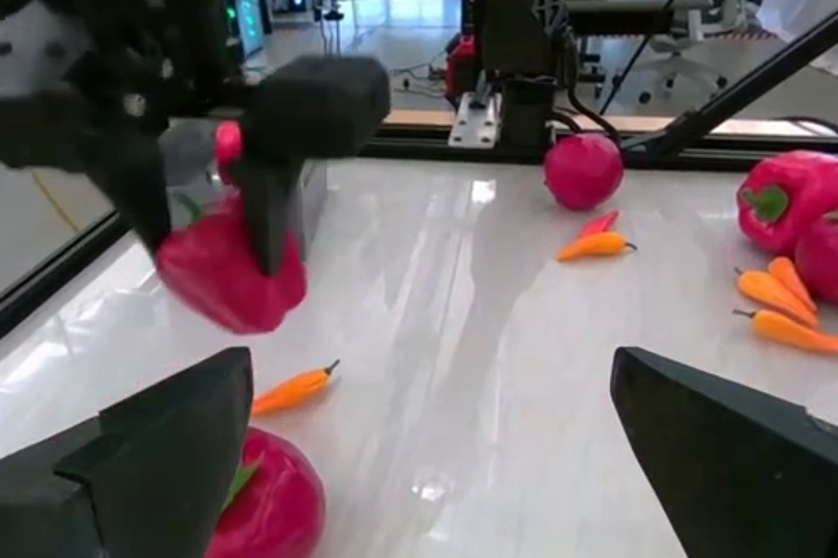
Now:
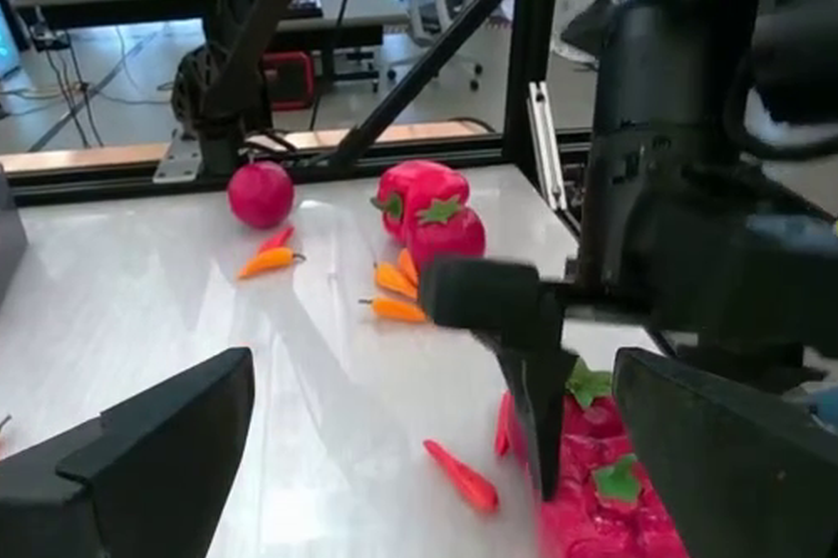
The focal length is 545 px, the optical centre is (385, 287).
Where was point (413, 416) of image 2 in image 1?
out of view
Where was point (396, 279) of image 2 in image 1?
[775, 292]
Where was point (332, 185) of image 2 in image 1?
[647, 174]
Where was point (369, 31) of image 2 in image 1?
[656, 15]
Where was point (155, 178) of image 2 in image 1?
[450, 141]
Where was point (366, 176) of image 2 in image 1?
[689, 169]
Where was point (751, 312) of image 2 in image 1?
out of view
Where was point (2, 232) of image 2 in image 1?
[316, 178]
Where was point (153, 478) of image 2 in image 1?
on the gripper
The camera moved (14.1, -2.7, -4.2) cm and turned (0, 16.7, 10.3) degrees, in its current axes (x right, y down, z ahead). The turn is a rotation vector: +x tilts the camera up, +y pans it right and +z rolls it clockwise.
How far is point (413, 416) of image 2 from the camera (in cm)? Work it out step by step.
Same point in image 1: out of view, so can't triangulate
Depth by eye ≈ 37.4 cm
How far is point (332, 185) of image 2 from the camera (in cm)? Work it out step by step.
Same point in image 1: (647, 174)
Lens distortion: small
Without the rotation = (647, 174) rotated by (0, -16.7, -10.3) degrees = (450, 156)
Shift in x = 450 - 332 = 118 px
Pixels from centre = 450 - 385 = 65 px
Depth = (focal length * move right - pixels from centre * move ahead) / shift = (545 * 14.1 - 65 * (-4.2)) / 118 = (7684.5 - (-273)) / 118 = 7957.5 / 118 = 67.4 cm
